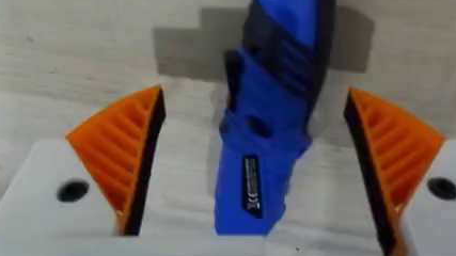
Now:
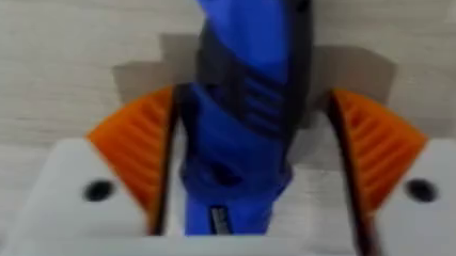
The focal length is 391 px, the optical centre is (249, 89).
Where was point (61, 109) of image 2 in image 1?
[122, 72]
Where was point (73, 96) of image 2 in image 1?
[133, 61]
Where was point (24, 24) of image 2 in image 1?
out of view
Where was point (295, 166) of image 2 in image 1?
[315, 139]
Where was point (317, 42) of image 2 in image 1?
[336, 26]
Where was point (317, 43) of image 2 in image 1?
[336, 27]
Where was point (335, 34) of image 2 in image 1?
[351, 20]
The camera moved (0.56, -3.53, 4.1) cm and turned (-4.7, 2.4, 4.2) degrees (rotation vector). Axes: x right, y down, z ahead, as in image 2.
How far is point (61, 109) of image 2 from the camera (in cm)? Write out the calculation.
In image 1: (122, 72)
Lens distortion: small
With the camera's turn undone = (122, 72) rotated by (4.7, -2.4, -4.2) degrees = (101, 49)
Shift in y = 49 - 109 = -60 px
Pixels from centre = 49 - 89 = -40 px
Depth = (focal length · move down - pixels from centre · move ahead) / shift = (391 · (-3.53) - (-40) · 4.1) / (-60) = (-1380.23 - (-164)) / (-60) = -1216.23 / (-60) = 20.3 cm
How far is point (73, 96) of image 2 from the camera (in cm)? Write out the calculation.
In image 1: (133, 61)
Lens distortion: small
With the camera's turn undone = (133, 61) rotated by (4.7, -2.4, -4.2) degrees = (111, 37)
Shift in y = 37 - 96 = -59 px
Pixels from centre = 37 - 89 = -52 px
Depth = (focal length · move down - pixels from centre · move ahead) / shift = (391 · (-3.53) - (-52) · 4.1) / (-59) = (-1380.23 - (-213.2)) / (-59) = -1167.03 / (-59) = 19.8 cm
